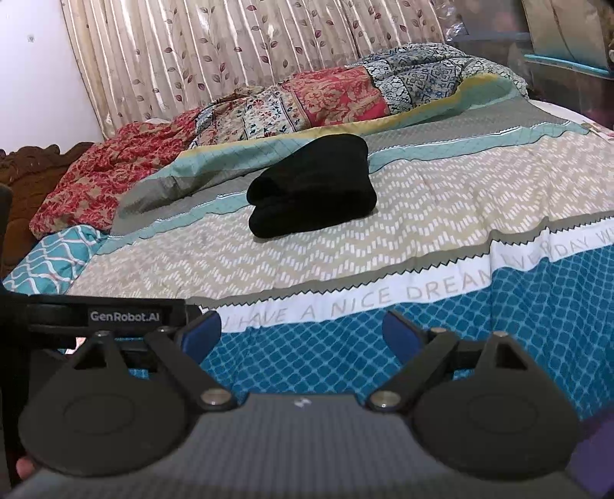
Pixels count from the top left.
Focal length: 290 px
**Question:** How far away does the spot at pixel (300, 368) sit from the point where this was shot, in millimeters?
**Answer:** About 228 mm.

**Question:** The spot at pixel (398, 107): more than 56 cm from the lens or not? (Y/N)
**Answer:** Y.

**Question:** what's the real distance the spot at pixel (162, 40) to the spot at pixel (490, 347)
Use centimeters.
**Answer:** About 168.6 cm.

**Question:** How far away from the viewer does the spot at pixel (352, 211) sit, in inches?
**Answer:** About 15.8 in.

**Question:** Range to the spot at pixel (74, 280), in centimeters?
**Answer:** About 64.2 cm.

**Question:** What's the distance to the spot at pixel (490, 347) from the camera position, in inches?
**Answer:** About 2.8 in.

